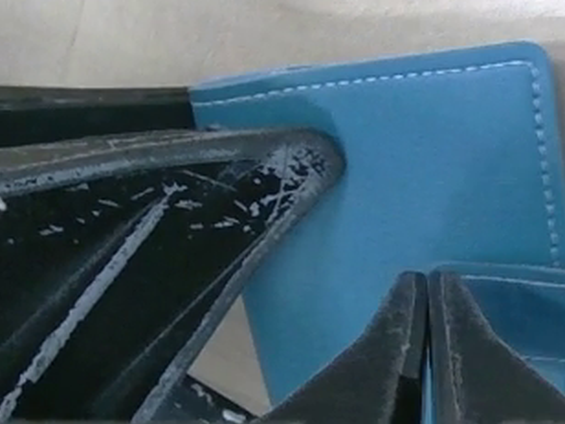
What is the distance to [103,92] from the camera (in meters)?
0.178

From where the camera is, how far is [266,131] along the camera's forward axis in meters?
0.156

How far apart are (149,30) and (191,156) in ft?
0.253

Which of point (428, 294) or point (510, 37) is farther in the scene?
point (510, 37)

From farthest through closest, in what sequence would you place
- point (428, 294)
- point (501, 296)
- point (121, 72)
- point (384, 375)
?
1. point (121, 72)
2. point (501, 296)
3. point (428, 294)
4. point (384, 375)

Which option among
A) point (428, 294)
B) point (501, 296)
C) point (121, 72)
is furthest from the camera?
point (121, 72)

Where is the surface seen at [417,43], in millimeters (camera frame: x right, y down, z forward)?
(29, -36, 166)

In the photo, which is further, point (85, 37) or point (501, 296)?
point (85, 37)

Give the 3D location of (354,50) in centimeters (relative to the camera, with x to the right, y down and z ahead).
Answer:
(1.6, -3.6, 17.6)

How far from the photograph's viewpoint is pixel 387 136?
161mm

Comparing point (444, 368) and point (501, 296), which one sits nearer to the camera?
point (444, 368)

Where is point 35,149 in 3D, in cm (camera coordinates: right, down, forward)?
(-4.0, -1.0, 14.4)

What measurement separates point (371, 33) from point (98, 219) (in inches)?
2.73

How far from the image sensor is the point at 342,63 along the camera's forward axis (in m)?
0.163

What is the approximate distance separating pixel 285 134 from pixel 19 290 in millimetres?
54

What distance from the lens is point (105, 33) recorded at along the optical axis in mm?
226

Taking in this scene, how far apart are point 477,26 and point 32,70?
14.6 cm

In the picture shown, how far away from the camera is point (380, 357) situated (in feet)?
0.327

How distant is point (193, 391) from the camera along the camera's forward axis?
25.4 centimetres

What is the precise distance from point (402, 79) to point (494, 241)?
3.7 centimetres

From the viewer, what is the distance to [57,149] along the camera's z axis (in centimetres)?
14.4

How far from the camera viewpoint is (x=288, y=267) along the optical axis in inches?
7.28

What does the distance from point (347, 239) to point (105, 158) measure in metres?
0.056
